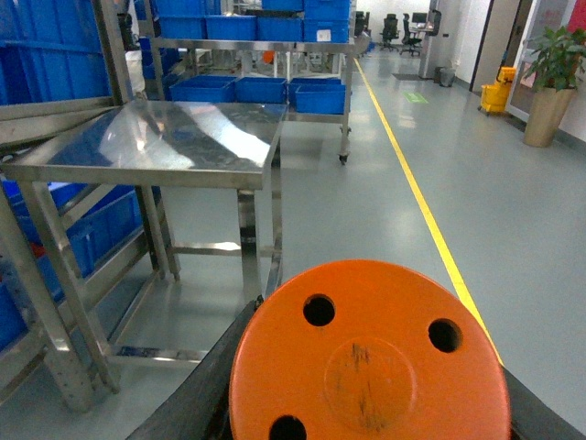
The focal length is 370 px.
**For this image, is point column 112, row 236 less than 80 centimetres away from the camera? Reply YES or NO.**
NO

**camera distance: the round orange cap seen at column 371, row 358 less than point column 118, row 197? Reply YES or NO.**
YES

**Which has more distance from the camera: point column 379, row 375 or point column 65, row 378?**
Point column 65, row 378

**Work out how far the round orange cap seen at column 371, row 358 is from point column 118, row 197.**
174.5 centimetres

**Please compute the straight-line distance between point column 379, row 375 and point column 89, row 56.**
141.0 centimetres

